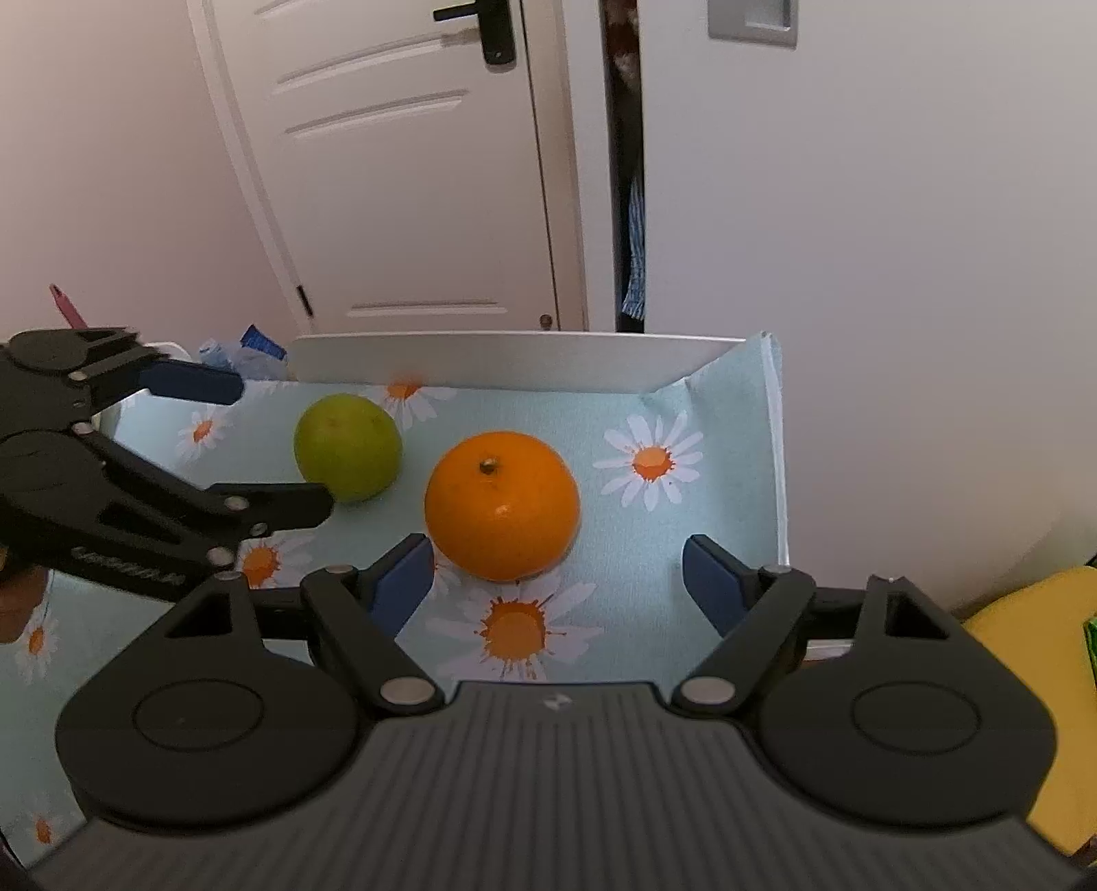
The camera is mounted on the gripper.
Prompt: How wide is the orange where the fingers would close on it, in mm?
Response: 59 millimeters

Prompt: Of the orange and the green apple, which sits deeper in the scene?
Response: the green apple

